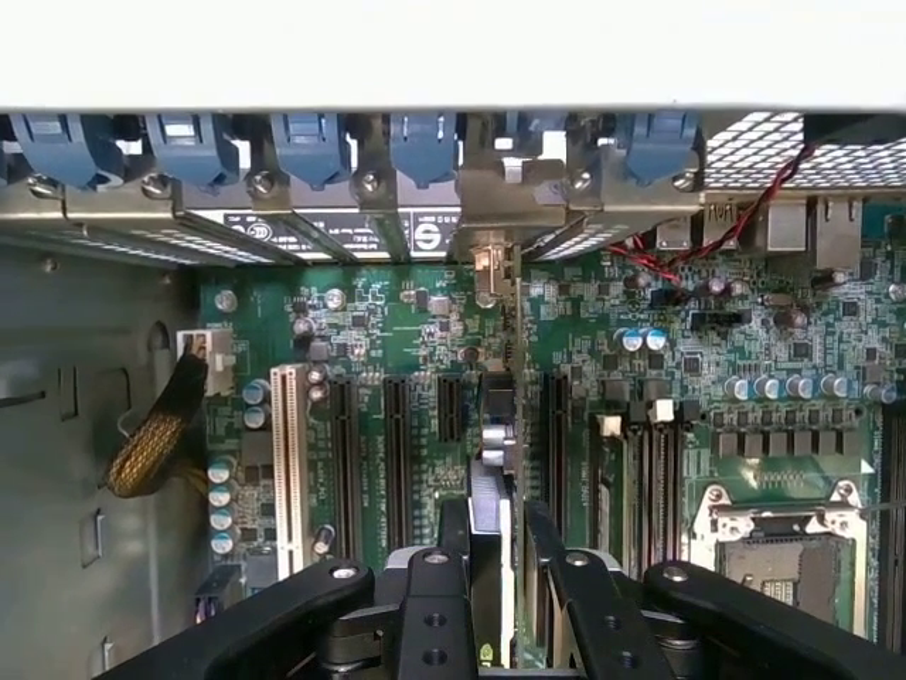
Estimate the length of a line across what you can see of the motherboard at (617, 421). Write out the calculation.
Real size ≈ 27.6 cm
Endpoints: (207, 421), (888, 421)
Apparent size = 888 - 207 = 681 px
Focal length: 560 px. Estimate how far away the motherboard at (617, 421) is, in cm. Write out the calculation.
Distance = focal length × real size / apparent size = 560 × 27.6 / 681 = 22.7 cm
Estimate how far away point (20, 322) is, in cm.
12.9
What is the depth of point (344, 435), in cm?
21.4
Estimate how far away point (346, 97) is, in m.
0.064
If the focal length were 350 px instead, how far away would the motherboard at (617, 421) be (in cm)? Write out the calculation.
Distance = focal length × real size / apparent size = 350 × 27.6 / 681 = 14.2 cm
